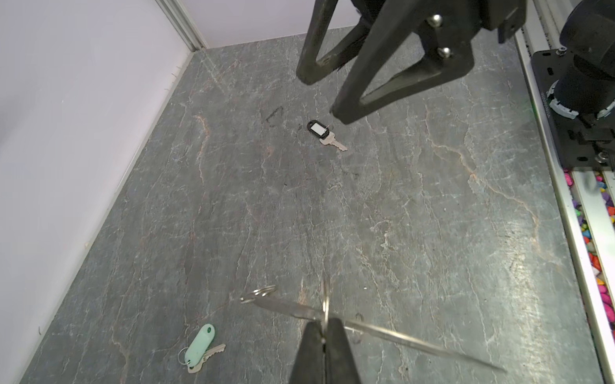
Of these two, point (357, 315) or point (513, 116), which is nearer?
point (357, 315)

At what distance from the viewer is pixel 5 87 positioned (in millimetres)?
421

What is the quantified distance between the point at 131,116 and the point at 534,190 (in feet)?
2.45

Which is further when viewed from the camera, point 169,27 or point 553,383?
point 169,27

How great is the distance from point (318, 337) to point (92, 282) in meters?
0.53

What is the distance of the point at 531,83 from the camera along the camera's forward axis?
1.262 ft

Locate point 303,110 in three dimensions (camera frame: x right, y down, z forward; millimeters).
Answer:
(-5, -145, 497)

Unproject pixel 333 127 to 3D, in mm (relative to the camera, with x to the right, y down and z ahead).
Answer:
(46, -106, 458)

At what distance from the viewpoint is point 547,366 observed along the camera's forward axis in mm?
247

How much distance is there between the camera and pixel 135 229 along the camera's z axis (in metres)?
0.48

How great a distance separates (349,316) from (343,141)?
248 mm

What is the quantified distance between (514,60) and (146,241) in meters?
0.67

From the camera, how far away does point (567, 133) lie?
327mm

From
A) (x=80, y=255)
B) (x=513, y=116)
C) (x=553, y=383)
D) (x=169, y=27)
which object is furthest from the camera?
(x=169, y=27)

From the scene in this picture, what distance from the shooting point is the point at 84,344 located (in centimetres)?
40.9

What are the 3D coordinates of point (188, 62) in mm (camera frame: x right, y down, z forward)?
(-310, -319, 700)

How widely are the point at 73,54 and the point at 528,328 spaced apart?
2.584 ft

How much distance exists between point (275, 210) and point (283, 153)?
102mm

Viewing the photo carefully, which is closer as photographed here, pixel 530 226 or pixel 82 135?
pixel 530 226

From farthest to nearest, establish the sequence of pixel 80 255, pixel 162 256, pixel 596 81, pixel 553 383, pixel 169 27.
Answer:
pixel 169 27, pixel 80 255, pixel 162 256, pixel 596 81, pixel 553 383

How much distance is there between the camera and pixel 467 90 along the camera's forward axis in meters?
0.41

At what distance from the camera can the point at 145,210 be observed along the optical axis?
0.50m

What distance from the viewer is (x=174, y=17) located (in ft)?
2.25
